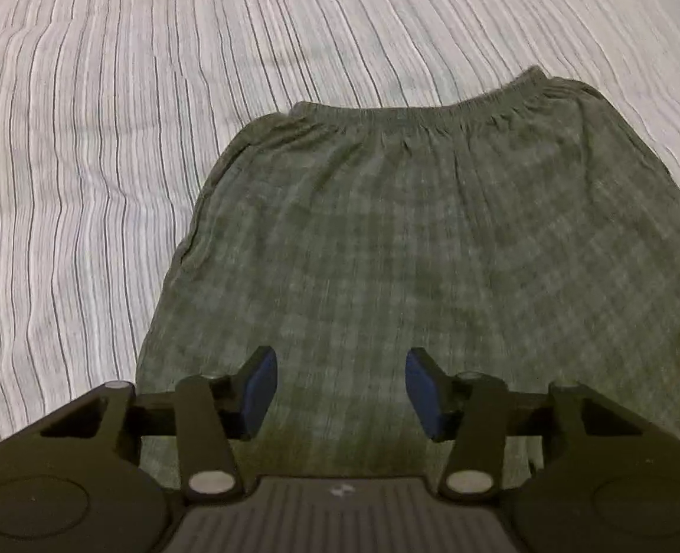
The striped white bedspread at (54, 139) is at a depth of 33.9 cm.
Taking depth into account, pixel (660, 499) and the striped white bedspread at (54, 139) are 46.1 cm apart.
The estimated distance from pixel (261, 81) to pixel (573, 152) is 30.0 cm.
The straight-line distance between pixel (500, 83) and pixel (60, 131) is 43.3 cm.
From pixel (20, 387) to pixel (517, 175) it is 45.0 cm.
Of the pair pixel (20, 387) and pixel (261, 81), the one farther out is pixel (261, 81).
